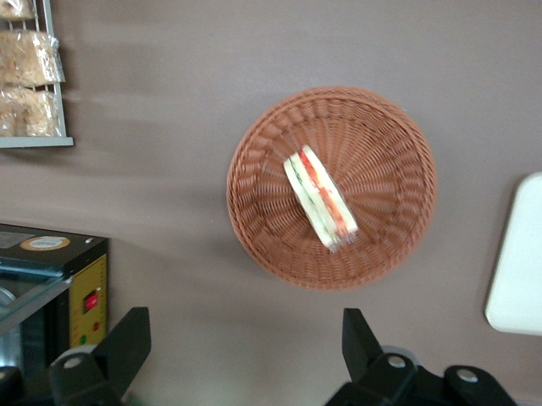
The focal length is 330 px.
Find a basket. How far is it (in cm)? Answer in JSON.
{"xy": [389, 169], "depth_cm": 49.3}
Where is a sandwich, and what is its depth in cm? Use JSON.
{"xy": [320, 200], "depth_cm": 42.7}
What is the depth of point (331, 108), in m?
0.46
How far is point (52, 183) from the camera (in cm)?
53.2
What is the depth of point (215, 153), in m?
0.51
